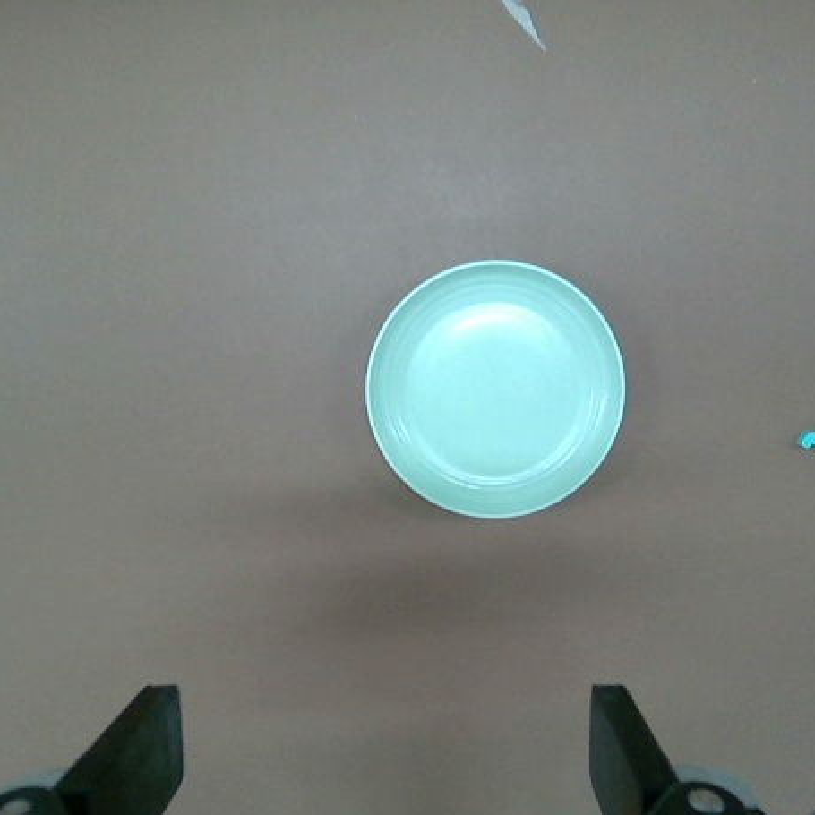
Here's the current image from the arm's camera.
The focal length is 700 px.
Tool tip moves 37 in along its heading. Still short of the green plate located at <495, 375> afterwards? No.
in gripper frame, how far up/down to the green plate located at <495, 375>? 77 mm up.
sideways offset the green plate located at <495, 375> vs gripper 59 mm right.
